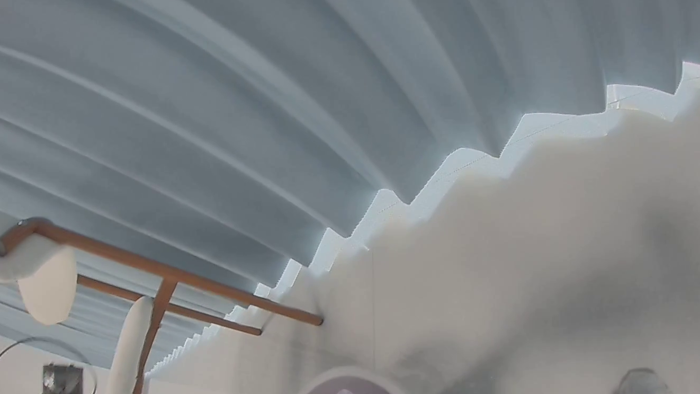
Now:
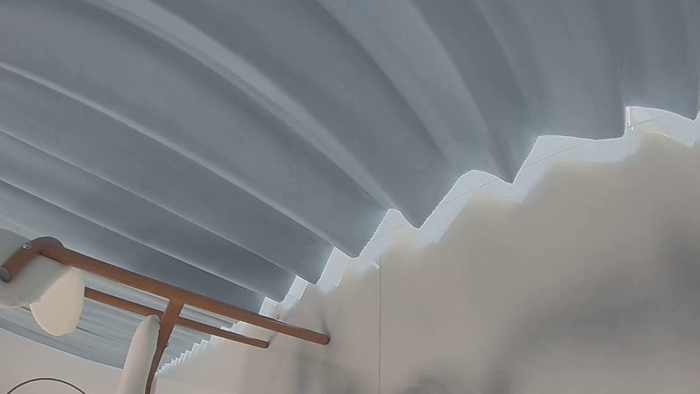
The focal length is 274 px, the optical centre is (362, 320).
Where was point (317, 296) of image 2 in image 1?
[310, 279]
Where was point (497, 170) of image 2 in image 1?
[484, 146]
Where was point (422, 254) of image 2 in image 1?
[414, 232]
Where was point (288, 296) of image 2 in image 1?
[281, 282]
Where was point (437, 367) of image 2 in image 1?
[431, 338]
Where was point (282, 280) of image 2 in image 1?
[275, 265]
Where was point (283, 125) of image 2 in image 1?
[276, 106]
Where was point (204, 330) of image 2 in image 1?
[197, 317]
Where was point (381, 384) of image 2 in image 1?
[376, 359]
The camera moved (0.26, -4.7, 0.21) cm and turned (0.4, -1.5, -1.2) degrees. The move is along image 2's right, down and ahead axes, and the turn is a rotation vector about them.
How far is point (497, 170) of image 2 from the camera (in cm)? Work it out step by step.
Same point in image 1: (484, 146)
Lens distortion: too large to triangulate
Depth ≈ 45.5 cm
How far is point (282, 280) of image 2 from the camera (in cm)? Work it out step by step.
Same point in image 1: (275, 265)
Lens distortion: small
Corrected for the turn = (275, 265) rotated by (-0.4, 1.5, 1.2) degrees = (284, 266)
Parallax in y = 266 − 280 = -14 px
Pixels from centre = 266 − 320 = -54 px
Depth = (focal length × move down − pixels from centre × move ahead) / parallax = (274 × (-4.7) − (-54) × 0.21) / (-14) = (-1287.8 − (-11.34)) / (-14) = -1276.46 / (-14) = 91.2 cm
